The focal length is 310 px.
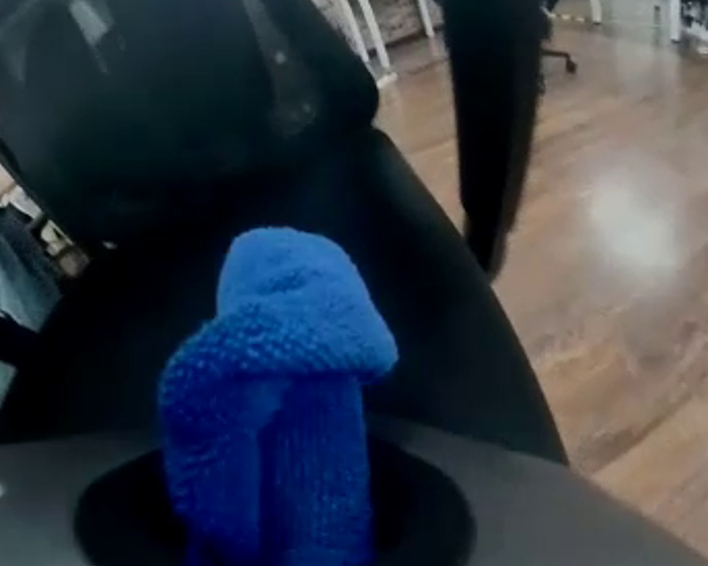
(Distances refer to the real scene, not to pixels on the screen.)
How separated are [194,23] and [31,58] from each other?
8.40 inches

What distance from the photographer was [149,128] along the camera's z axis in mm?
269

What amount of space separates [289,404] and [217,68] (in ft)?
1.08

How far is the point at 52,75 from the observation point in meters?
0.20

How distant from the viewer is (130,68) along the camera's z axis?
22.5cm

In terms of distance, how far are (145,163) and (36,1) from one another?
24.6 centimetres

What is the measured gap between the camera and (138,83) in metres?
0.24

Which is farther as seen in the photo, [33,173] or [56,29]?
[33,173]

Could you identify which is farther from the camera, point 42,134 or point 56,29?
point 42,134

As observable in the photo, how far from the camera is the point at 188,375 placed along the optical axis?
5.7cm

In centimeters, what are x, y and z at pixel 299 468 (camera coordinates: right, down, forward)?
(-1.0, 4.1, 6.4)

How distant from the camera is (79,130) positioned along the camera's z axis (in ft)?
0.81

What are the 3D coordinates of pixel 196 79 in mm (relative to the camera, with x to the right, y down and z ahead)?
(-155, -210, 252)

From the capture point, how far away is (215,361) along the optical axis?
5.8cm

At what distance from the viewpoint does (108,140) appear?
0.26 meters

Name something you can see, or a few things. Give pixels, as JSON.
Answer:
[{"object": "blue cloth", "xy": [274, 406]}, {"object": "seat", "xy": [445, 283]}]

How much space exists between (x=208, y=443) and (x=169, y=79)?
0.34 m
